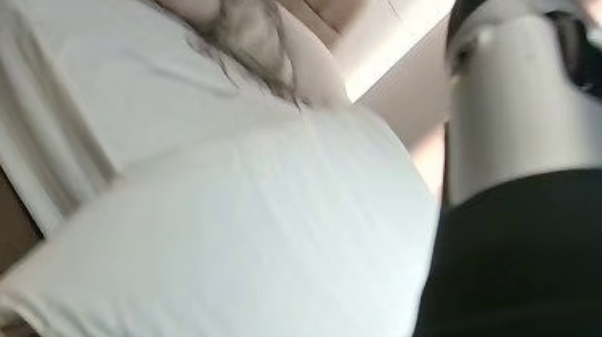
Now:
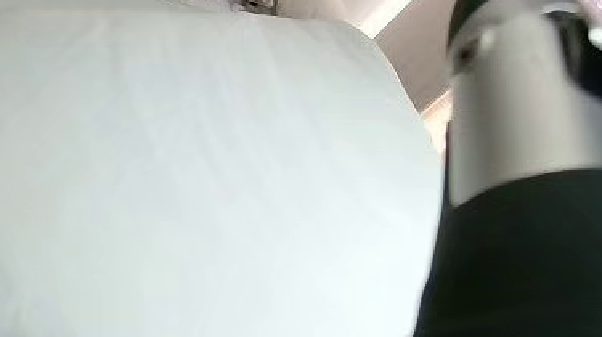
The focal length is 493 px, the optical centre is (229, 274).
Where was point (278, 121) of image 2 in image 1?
[346, 208]
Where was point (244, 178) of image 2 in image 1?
[342, 260]
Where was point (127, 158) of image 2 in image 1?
[280, 255]
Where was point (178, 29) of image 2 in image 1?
[274, 143]
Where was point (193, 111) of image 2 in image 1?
[302, 211]
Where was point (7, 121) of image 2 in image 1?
[213, 237]
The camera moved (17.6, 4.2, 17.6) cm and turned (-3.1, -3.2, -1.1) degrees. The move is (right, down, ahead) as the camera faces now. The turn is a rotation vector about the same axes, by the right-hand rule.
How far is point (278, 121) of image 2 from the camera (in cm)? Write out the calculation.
In image 1: (346, 208)
Lens distortion: small
With the camera's turn undone = (346, 208) rotated by (3.1, 3.2, 1.1) degrees = (378, 182)
Disparity in x = 378 - 278 = 100 px
Pixels from centre = 378 - 229 = 149 px
Depth = (focal length × move right - pixels from centre × move ahead) / disparity = (493 × 17.6 - 149 × 17.6) / 100 = (8676.8 - 2622.4) / 100 = 6054.4 / 100 = 60.5 cm
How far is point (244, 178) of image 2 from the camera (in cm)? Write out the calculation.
In image 1: (342, 260)
Lens distortion: small
With the camera's turn undone = (342, 260) rotated by (3.1, 3.2, 1.1) degrees = (372, 235)
Disparity in x = 372 - 244 = 128 px
Pixels from centre = 372 - 229 = 143 px
Depth = (focal length × move right - pixels from centre × move ahead) / disparity = (493 × 17.6 - 143 × 17.6) / 128 = (8676.8 - 2516.8) / 128 = 6160 / 128 = 48.1 cm
